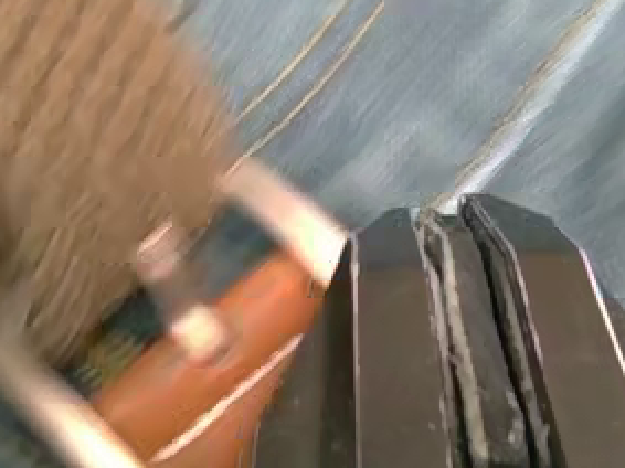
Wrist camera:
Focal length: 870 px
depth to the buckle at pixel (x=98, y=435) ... 4 inches.
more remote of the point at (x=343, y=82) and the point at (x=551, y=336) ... The point at (x=343, y=82).
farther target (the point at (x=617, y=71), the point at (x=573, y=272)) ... The point at (x=617, y=71).
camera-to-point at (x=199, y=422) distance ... 4 inches.
